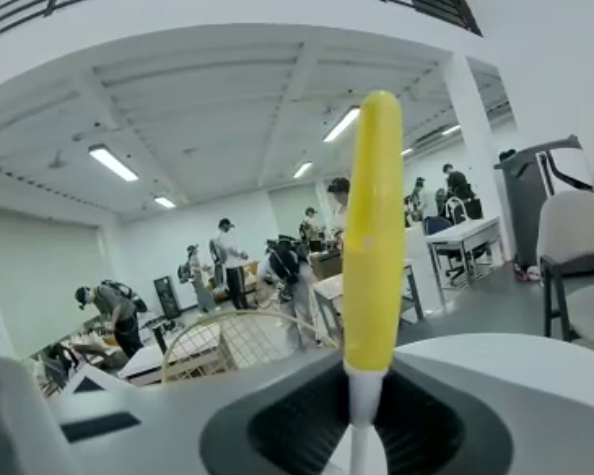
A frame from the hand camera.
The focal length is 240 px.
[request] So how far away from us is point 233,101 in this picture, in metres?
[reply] 2.82 metres
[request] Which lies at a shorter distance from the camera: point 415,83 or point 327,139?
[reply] Point 415,83
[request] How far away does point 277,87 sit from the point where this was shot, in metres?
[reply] 2.69 metres
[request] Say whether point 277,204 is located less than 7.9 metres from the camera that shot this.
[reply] Yes
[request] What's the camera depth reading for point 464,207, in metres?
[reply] 2.13 metres
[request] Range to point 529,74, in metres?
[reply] 1.69 metres
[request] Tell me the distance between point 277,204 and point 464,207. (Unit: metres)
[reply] 4.70 metres
